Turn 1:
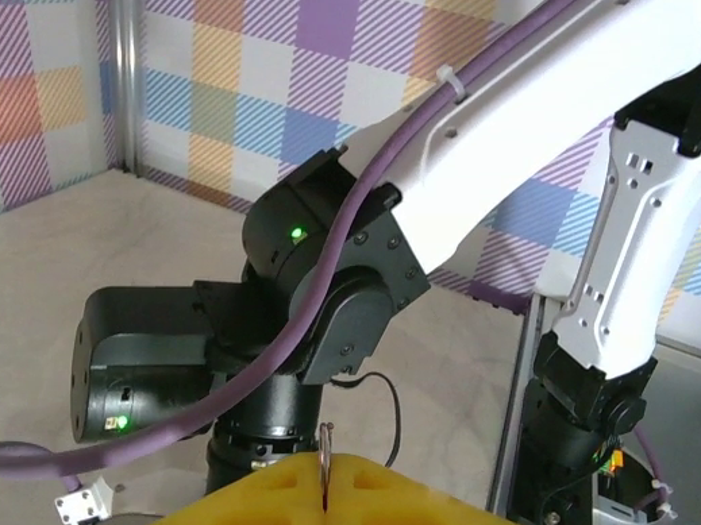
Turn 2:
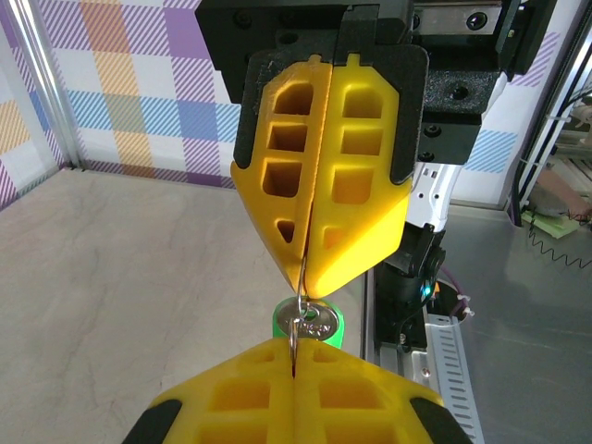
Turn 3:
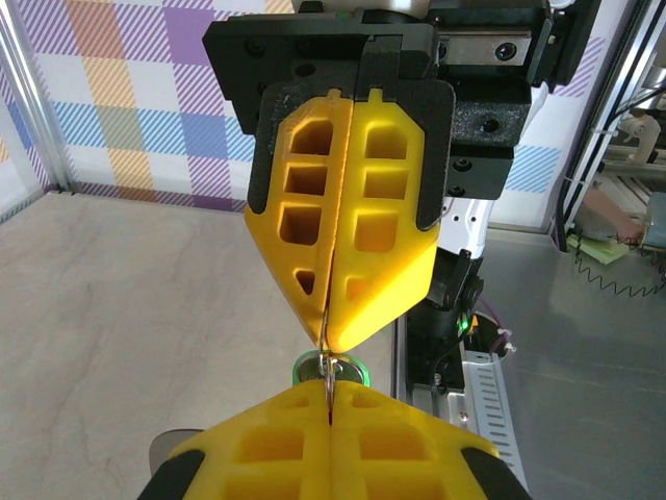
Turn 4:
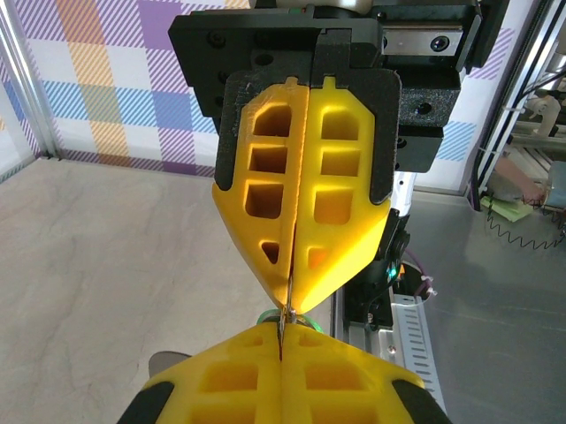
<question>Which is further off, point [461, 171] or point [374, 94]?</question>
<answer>point [461, 171]</answer>
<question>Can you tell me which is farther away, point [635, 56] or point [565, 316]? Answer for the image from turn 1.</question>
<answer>point [565, 316]</answer>
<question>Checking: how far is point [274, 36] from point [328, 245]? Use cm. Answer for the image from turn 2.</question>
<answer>about 7.7cm</answer>
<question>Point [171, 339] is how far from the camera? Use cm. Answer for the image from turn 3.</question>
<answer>about 54.0cm</answer>
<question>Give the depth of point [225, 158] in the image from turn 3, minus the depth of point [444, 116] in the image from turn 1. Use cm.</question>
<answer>58.8cm</answer>
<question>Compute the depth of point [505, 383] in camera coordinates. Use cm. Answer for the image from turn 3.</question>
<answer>about 50.6cm</answer>
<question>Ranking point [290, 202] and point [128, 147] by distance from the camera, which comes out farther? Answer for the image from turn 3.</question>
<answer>point [128, 147]</answer>
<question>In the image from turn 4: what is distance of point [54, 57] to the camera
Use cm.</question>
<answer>about 76.1cm</answer>
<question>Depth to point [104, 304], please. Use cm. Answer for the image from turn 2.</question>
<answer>about 53.2cm</answer>
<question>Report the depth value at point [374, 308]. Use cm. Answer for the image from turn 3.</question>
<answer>about 10.0cm</answer>
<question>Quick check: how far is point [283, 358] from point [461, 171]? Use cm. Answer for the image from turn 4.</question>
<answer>about 82.1cm</answer>
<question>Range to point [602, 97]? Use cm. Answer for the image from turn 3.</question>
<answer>about 63.7cm</answer>
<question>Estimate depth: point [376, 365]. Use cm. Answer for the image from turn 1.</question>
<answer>about 59.8cm</answer>
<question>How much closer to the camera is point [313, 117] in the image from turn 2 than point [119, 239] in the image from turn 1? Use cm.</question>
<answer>61.4cm</answer>
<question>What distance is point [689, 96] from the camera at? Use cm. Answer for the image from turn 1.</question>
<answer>about 30.3cm</answer>
